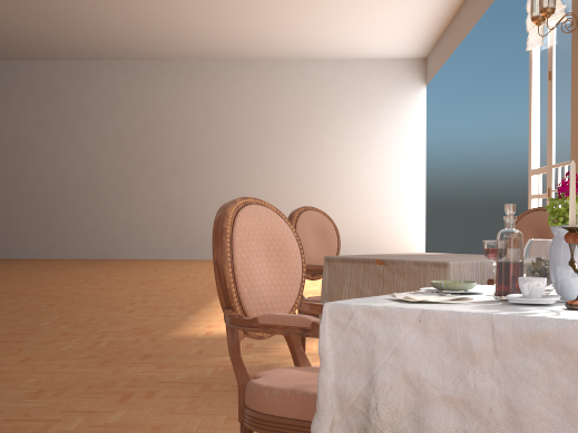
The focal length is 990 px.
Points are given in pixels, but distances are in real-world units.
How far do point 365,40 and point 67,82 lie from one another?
6.24 m

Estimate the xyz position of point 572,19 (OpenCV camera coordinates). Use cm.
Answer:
(164, -114, 574)

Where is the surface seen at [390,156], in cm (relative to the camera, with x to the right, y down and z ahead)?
(200, -119, 1961)

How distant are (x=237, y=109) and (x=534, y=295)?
58.2 ft

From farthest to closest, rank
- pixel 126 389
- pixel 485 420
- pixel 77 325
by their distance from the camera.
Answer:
pixel 77 325, pixel 126 389, pixel 485 420

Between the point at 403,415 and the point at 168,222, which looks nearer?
the point at 403,415

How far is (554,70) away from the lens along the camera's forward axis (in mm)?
8394

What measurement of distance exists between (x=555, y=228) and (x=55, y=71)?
61.0ft

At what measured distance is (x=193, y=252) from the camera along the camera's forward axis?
19.8m

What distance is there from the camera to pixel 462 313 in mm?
2047

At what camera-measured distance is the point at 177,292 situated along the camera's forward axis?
11286 mm

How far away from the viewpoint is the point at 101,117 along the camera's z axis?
65.0 ft

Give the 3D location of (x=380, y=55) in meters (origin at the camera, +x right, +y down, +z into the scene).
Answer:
(1.76, -3.12, 19.20)

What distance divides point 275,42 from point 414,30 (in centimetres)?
263

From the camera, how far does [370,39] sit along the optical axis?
17510 mm

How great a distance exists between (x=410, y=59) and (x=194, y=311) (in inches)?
462

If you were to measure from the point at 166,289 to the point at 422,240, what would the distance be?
8.97 m

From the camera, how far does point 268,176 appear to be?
19.7 metres

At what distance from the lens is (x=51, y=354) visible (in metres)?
6.17

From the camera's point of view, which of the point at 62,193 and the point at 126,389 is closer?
the point at 126,389

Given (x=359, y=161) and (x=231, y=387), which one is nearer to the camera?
(x=231, y=387)

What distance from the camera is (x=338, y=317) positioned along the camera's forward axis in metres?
2.22

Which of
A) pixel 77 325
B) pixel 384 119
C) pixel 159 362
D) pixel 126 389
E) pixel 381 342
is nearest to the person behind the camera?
pixel 381 342
